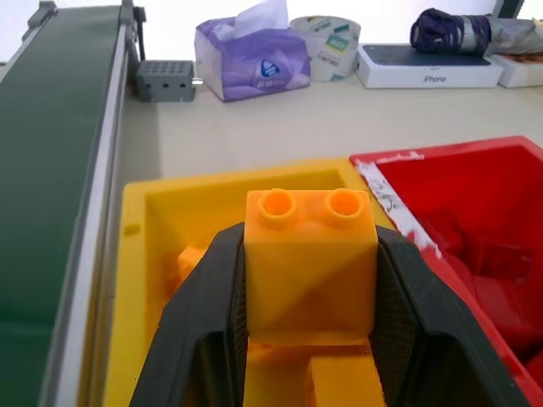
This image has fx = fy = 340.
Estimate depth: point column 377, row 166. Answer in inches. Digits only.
7.3
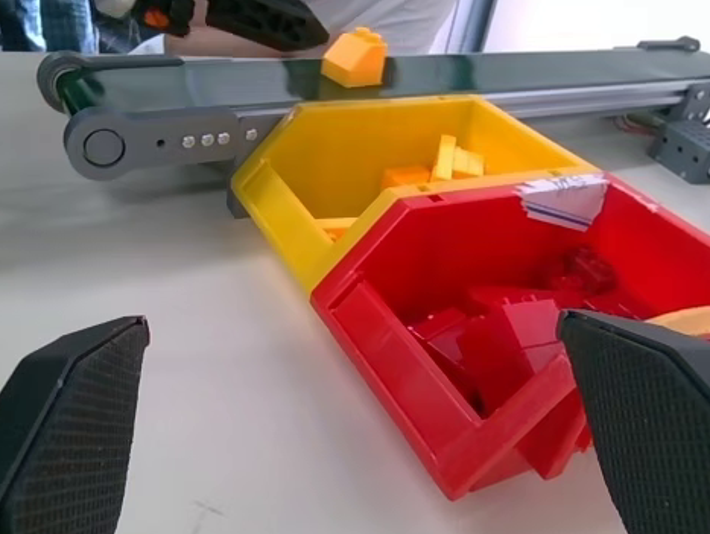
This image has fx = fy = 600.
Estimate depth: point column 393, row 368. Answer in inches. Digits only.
10.0
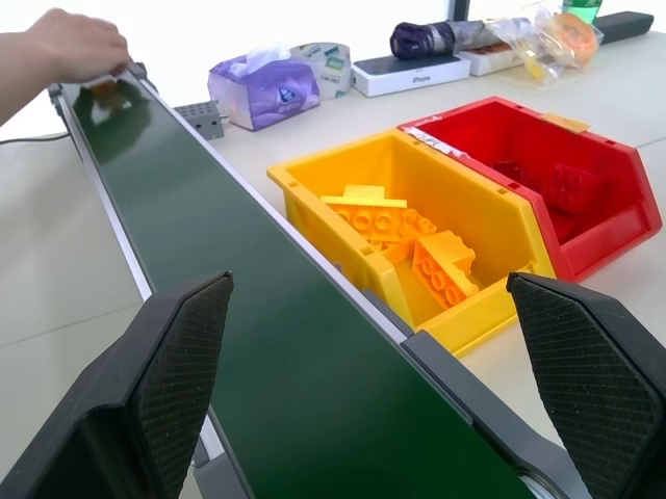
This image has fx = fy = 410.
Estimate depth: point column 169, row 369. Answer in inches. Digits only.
2.7
